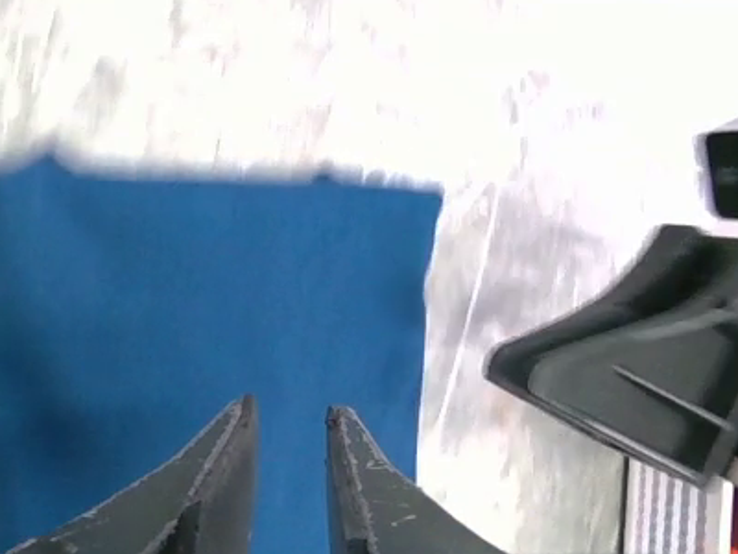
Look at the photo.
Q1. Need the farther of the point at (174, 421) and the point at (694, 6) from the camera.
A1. point at (694, 6)

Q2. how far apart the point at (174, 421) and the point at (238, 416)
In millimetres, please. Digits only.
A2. 133

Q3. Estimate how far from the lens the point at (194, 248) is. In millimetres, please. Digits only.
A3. 268

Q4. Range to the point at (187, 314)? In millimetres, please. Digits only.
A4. 262

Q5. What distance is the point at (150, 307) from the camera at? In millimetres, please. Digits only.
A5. 251

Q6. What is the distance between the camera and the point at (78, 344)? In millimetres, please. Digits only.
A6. 228

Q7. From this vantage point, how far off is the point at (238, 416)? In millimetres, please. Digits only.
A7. 131

